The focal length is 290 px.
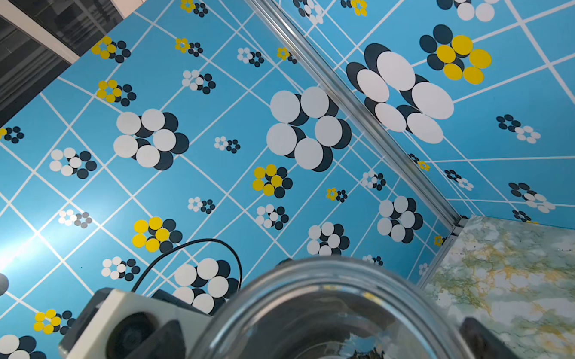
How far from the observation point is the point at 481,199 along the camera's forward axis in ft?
2.184

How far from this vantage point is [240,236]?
742mm

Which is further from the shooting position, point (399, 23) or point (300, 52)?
point (300, 52)

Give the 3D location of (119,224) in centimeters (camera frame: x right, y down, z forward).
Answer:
(-38.0, 9.5, 69.7)

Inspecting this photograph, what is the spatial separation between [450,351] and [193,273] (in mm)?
722

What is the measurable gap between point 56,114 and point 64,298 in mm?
377

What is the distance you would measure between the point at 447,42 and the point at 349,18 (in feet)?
0.677

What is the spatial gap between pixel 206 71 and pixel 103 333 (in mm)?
685

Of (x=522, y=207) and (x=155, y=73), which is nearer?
(x=522, y=207)

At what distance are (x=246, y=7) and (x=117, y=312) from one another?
76.6 cm

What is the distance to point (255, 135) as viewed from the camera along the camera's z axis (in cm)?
74.6

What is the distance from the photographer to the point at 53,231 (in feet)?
2.212

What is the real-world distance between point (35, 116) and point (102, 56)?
7.22 inches

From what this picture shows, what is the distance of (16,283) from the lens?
0.663 meters

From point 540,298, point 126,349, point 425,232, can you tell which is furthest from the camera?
point 425,232

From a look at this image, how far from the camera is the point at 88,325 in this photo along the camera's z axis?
0.142 metres

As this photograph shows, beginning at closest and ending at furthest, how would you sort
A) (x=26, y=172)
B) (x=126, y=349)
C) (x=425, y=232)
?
(x=126, y=349), (x=26, y=172), (x=425, y=232)

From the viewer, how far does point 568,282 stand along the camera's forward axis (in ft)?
1.532

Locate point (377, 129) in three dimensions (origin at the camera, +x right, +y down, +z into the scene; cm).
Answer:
(25.2, -12.9, 76.8)

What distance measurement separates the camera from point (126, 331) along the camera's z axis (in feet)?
0.434

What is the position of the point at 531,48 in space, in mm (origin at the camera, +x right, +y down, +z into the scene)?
(330, -166, 358)

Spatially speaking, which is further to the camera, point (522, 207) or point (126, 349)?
point (522, 207)

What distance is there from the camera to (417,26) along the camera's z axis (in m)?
0.465
